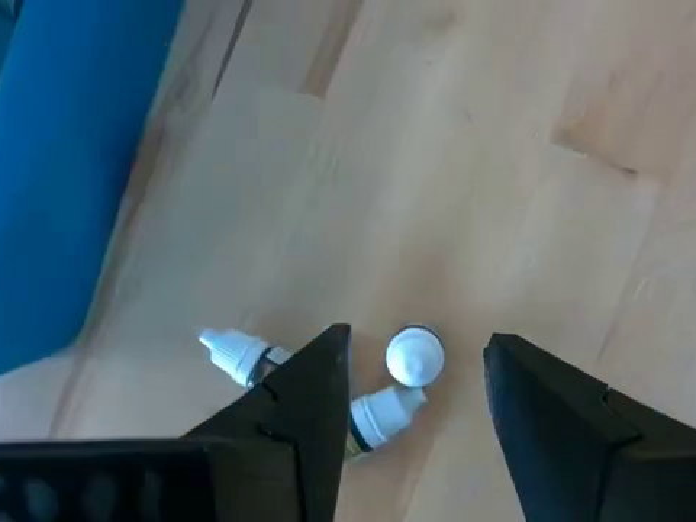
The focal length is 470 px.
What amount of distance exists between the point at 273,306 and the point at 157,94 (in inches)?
4.13

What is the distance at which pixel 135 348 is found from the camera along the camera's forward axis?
0.200 meters

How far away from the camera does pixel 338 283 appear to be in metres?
0.189

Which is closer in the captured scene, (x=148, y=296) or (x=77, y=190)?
(x=77, y=190)

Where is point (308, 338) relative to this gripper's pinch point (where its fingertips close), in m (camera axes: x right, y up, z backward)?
(-0.033, -0.011, -0.081)

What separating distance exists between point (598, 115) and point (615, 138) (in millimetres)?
11

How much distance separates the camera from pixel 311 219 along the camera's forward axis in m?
0.193

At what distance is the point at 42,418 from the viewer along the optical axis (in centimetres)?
20.4

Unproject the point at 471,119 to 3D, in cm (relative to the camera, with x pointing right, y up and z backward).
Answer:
(5.0, 5.7, -18.6)

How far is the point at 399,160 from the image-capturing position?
0.622 feet

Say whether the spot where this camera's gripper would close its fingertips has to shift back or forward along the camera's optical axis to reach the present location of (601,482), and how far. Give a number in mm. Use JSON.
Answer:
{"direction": "back", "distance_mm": 49}

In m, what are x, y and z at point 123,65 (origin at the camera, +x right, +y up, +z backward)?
(-0.086, 0.076, -0.187)

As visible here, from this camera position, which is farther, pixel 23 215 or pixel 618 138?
pixel 618 138

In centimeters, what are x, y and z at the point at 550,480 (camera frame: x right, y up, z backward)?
(3.3, -3.5, -7.3)

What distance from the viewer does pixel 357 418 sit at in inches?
6.53

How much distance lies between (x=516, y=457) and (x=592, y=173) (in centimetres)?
13.4

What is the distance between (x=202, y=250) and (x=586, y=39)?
17.8cm

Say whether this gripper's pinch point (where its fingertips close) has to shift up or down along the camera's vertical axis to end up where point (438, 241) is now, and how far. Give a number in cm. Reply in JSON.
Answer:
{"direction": "up", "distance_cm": 2.8}

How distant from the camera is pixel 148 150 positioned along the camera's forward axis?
0.206 metres

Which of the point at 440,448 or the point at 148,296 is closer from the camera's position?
the point at 440,448

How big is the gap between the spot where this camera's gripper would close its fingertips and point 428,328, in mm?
72

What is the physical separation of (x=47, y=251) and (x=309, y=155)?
0.331 ft

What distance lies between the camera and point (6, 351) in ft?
0.536

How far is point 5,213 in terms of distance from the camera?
5.81 inches

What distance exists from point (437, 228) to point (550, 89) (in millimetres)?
72

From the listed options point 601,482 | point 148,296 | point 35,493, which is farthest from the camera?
point 148,296

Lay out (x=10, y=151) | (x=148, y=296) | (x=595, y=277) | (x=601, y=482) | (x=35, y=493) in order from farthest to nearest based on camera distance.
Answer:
(x=148, y=296)
(x=595, y=277)
(x=10, y=151)
(x=601, y=482)
(x=35, y=493)
